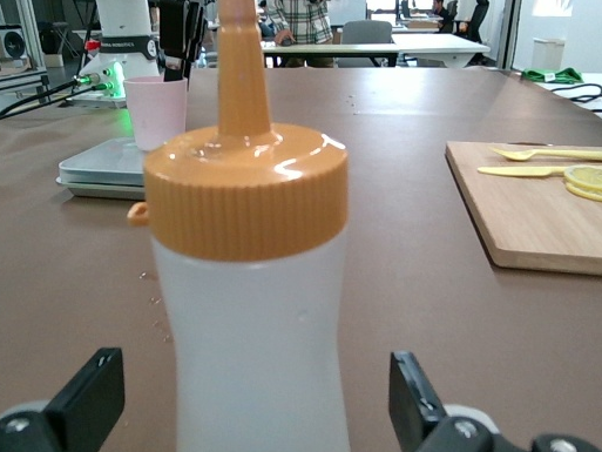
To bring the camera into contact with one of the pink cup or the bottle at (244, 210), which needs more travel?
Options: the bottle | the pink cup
the pink cup

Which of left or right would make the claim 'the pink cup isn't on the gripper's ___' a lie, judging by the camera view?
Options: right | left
left

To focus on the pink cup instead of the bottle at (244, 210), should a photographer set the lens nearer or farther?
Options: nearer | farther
farther

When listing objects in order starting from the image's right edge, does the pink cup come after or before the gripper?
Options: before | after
after

